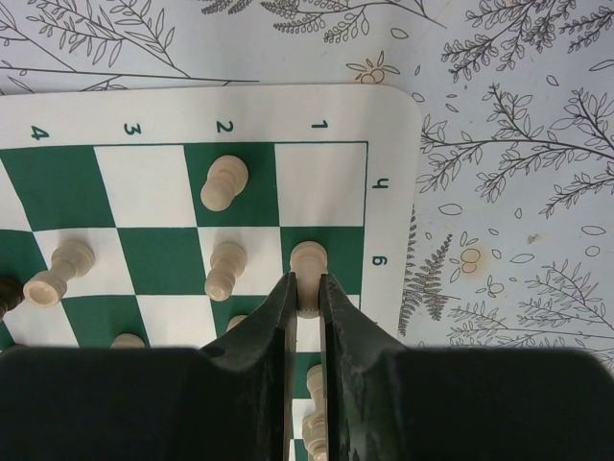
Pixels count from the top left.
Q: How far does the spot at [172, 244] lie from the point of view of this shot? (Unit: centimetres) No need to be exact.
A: 17
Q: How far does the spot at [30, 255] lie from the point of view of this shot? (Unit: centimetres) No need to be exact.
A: 17
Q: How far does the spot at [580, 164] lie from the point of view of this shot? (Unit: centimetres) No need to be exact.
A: 15
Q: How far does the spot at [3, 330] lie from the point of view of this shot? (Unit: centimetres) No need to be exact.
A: 20
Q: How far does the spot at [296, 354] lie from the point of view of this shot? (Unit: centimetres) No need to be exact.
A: 20
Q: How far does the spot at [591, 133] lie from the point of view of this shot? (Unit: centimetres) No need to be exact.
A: 15
